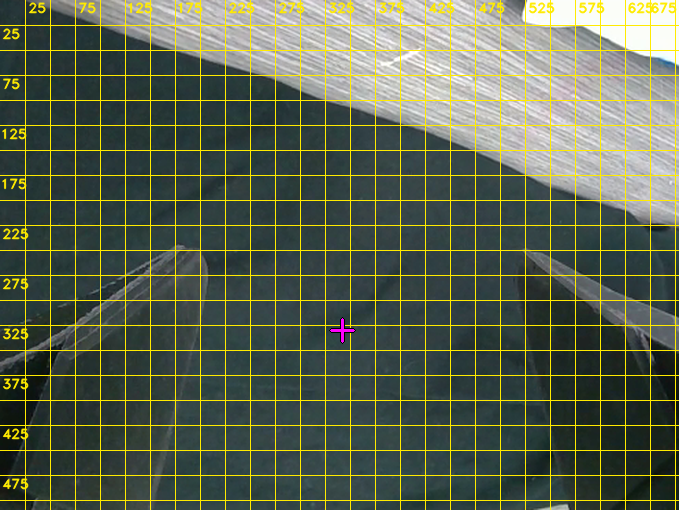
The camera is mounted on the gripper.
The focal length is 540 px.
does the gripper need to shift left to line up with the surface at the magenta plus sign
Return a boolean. True
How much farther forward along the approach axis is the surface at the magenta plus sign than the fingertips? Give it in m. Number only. 0.042
